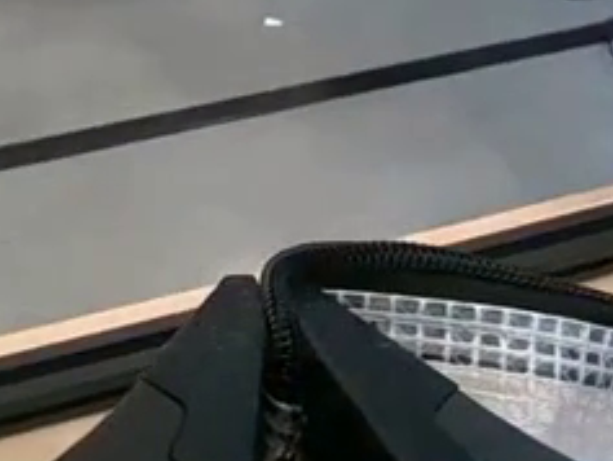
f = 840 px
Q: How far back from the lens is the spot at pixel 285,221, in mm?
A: Approximately 1466 mm
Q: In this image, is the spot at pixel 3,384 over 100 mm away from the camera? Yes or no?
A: Yes
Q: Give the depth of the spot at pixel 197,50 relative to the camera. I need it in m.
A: Approximately 1.808 m
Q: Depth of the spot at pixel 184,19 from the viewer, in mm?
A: Approximately 1887 mm
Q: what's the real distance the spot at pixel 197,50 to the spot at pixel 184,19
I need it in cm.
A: Approximately 12.7 cm
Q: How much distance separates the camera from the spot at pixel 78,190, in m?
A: Approximately 1.479 m
